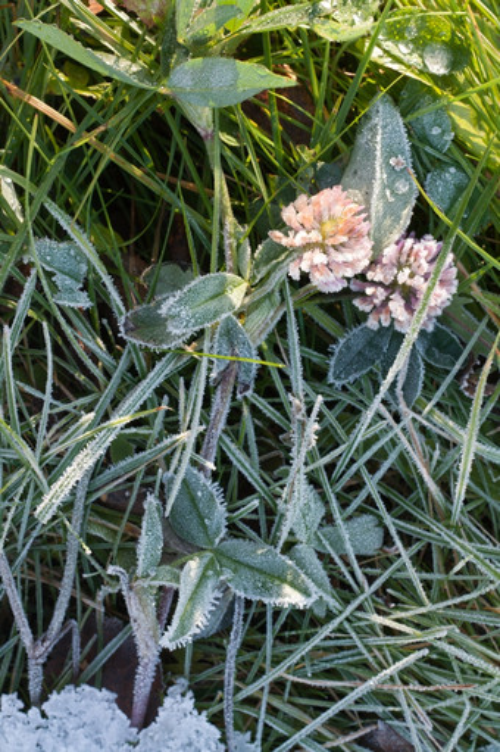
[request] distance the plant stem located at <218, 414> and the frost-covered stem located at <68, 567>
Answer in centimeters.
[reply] ~6 centimeters
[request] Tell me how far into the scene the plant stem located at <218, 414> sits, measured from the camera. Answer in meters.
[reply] ~0.32 meters
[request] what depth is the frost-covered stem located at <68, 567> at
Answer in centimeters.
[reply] ~32 centimeters
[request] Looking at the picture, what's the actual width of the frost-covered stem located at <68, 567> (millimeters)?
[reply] ~3 millimeters
